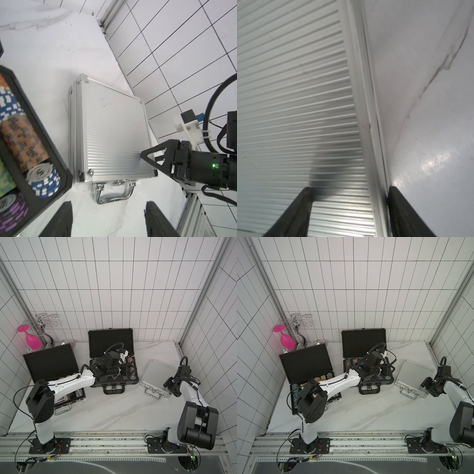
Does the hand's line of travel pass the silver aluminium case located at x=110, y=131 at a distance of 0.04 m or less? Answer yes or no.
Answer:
no
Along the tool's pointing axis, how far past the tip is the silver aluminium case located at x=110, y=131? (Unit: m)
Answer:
0.200 m
